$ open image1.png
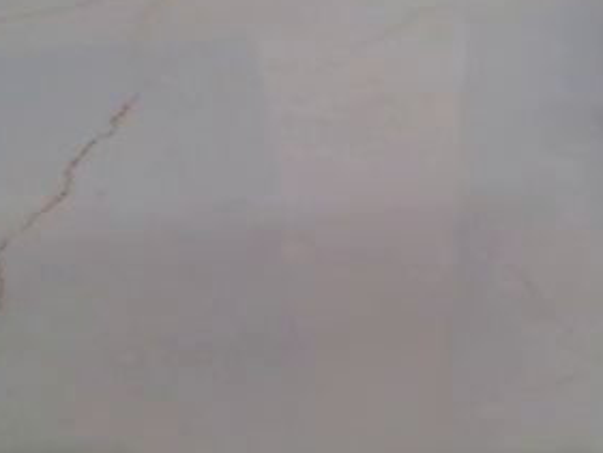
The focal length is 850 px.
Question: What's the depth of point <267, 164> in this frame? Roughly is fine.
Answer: 9 in

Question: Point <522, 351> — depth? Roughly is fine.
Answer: 7 in

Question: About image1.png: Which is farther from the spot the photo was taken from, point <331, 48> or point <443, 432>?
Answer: point <331, 48>

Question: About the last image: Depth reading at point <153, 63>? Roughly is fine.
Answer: 11 in

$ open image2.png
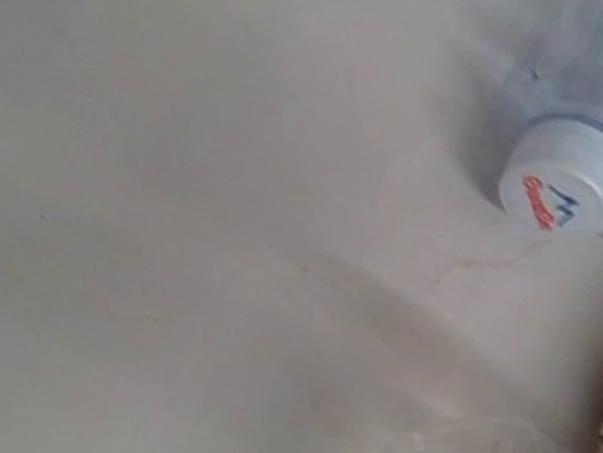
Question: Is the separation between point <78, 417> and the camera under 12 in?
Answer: yep

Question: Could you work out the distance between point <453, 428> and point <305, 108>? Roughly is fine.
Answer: 4 in

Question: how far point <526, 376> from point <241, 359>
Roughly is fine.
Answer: 4 in

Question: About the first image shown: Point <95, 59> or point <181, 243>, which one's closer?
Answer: point <181, 243>

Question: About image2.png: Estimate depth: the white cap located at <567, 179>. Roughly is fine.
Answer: 9 in

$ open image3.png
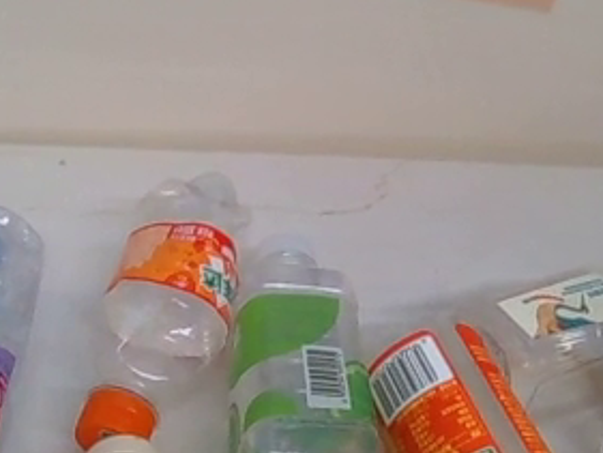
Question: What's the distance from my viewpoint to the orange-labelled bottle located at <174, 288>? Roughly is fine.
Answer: 14 in

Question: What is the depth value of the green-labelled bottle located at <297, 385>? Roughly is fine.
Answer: 13 in

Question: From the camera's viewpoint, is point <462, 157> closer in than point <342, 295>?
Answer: nope

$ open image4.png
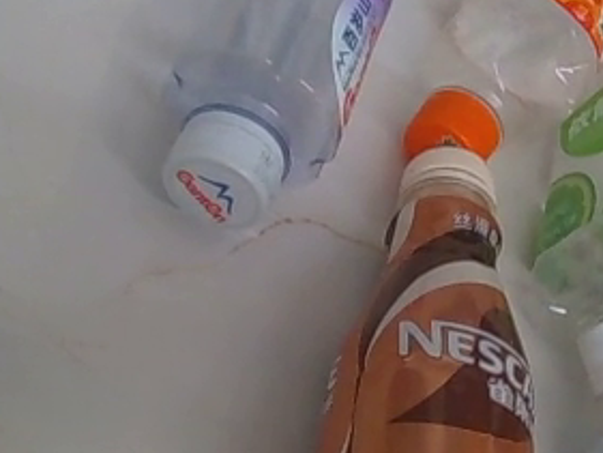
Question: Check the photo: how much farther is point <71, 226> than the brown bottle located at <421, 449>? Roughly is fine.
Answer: 2 in

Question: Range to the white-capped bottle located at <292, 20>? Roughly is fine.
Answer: 10 in

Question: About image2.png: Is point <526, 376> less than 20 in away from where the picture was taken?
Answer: yep

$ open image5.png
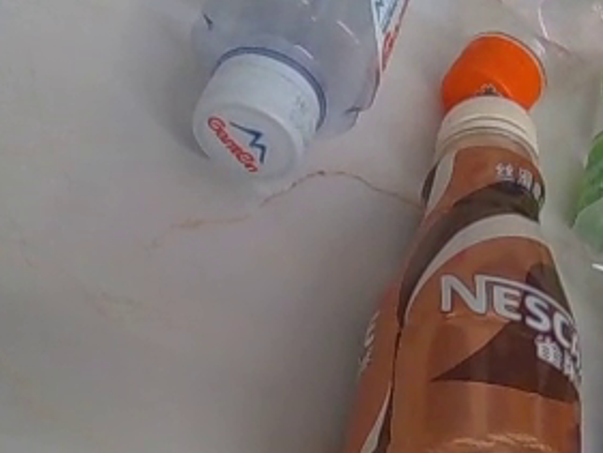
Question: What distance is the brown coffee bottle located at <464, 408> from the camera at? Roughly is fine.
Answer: 7 in

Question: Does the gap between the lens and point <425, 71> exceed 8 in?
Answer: yep

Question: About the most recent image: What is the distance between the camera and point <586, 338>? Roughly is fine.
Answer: 11 in

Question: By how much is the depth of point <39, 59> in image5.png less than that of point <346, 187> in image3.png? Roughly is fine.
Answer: 12 in

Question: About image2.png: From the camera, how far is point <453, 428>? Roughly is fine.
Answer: 9 in

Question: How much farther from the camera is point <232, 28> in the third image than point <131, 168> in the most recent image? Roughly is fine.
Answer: 11 in

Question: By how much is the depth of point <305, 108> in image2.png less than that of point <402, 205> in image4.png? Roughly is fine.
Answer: 2 in

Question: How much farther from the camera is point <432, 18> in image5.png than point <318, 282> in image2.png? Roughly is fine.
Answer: 4 in

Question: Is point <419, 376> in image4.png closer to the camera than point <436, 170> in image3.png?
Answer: yep

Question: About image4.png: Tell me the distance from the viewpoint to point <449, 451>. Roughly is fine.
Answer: 8 in

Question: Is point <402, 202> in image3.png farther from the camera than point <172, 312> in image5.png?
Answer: yep

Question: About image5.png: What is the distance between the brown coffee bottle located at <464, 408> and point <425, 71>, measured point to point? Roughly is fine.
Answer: 6 in

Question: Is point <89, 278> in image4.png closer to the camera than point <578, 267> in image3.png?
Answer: yep

